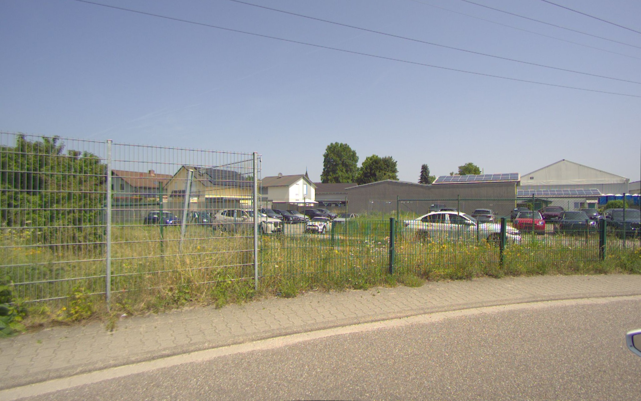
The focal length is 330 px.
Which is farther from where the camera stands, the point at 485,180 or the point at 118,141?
the point at 485,180

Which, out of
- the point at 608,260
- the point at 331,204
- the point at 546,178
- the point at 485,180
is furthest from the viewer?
the point at 546,178

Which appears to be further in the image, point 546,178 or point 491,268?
point 546,178

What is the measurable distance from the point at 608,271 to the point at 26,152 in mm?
15571

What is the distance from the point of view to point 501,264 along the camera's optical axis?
6608 millimetres

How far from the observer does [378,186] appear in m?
49.7

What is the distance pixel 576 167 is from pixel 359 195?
50024 millimetres

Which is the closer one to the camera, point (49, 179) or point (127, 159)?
point (127, 159)

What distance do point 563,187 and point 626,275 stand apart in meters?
65.9

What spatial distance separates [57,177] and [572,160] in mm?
84148

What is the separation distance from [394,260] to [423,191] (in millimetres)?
42171

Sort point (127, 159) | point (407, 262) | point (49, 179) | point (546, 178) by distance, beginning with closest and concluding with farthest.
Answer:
point (127, 159), point (407, 262), point (49, 179), point (546, 178)

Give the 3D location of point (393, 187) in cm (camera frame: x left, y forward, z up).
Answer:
(-1041, 4852, 213)

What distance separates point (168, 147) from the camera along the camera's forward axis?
445 centimetres

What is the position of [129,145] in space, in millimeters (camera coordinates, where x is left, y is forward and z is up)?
(2493, 4232, 708)

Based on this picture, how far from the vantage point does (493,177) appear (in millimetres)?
42064

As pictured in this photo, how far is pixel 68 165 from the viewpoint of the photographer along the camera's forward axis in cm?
1034

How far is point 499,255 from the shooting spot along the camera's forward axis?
6418 millimetres

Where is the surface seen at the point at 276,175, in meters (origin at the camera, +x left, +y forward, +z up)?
(9.46, 66.94, 5.33)

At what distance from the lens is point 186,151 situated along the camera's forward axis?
4.59 m

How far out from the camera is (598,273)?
6.65m

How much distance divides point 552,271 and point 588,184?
7837 centimetres

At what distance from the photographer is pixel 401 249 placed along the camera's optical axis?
22.0ft
